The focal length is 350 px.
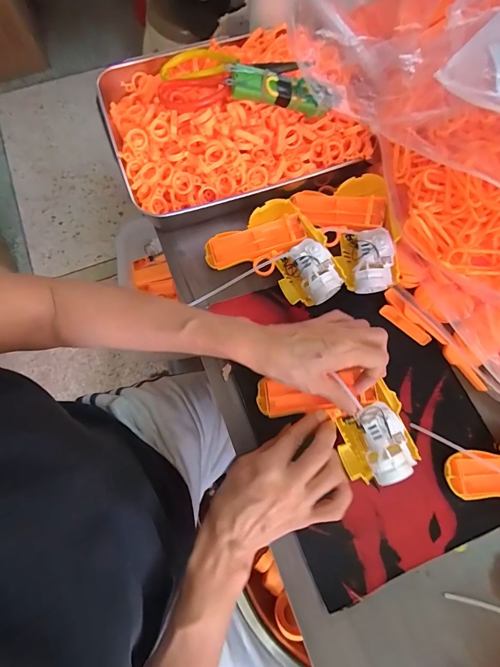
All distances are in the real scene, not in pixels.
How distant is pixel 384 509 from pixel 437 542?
2.15 inches

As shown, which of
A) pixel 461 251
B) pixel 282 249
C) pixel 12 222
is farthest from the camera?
pixel 12 222

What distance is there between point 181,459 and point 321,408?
8.88 inches

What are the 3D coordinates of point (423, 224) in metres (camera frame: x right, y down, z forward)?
(0.170, -0.107, 0.341)

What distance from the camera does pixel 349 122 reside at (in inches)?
16.15

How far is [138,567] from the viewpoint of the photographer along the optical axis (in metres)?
0.27

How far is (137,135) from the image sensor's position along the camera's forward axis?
15.70 inches

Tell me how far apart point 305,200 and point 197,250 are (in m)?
0.15

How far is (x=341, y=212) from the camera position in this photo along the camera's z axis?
0.41 meters

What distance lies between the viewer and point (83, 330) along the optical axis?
0.34m

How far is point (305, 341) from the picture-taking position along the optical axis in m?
0.31

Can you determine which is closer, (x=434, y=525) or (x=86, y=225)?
(x=434, y=525)

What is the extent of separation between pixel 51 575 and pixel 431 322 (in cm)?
40.2

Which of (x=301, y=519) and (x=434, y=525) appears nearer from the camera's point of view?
(x=301, y=519)

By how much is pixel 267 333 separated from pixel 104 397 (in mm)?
290

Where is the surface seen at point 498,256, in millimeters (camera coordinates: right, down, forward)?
(236, -73, 329)

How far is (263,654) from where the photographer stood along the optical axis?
0.45 metres

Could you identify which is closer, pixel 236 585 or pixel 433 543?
pixel 236 585

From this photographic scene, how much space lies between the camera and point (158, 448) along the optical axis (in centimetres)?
46.1

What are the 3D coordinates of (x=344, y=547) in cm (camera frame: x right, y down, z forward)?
(9.1, 20.7, 33.6)

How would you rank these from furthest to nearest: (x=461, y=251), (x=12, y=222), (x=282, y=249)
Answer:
(x=12, y=222), (x=282, y=249), (x=461, y=251)

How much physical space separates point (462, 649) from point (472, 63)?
51.4 centimetres

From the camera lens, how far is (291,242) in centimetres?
39.6
